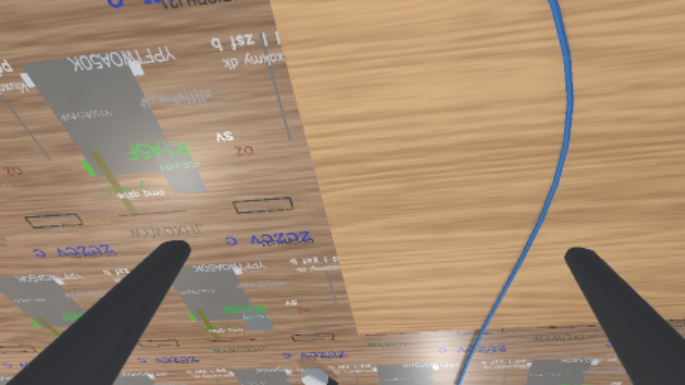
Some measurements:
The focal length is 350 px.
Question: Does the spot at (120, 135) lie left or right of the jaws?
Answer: Left

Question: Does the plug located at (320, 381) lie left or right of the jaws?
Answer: Left

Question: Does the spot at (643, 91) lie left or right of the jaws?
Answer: Right

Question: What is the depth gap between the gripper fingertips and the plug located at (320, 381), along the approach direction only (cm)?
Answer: 9.9 centimeters

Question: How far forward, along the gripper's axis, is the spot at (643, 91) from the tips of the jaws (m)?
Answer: 0.110 meters

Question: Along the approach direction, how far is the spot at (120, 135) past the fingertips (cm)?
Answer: 11.6 centimeters

